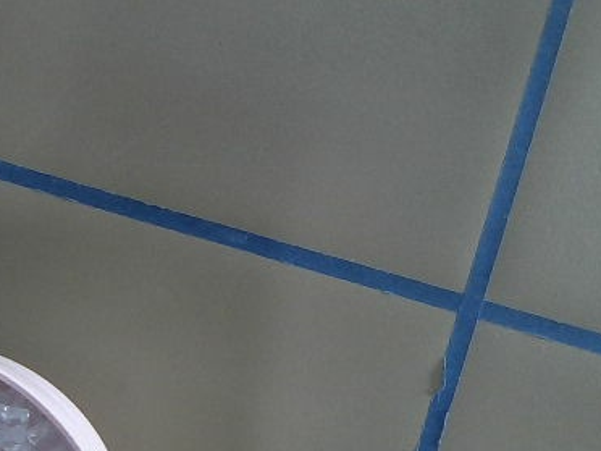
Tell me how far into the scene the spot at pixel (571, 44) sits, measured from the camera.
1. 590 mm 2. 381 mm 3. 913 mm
2
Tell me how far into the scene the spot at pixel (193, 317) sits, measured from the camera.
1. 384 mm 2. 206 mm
1
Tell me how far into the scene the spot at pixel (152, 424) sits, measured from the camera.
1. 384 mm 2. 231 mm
1
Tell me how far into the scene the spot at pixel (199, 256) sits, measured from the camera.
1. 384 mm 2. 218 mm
1
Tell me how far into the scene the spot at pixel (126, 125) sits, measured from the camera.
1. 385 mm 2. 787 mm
1
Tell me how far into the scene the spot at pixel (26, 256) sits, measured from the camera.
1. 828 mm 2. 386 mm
2
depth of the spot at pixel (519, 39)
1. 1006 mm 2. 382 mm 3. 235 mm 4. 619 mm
2
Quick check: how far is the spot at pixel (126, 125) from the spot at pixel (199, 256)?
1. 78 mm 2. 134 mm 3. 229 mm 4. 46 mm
1
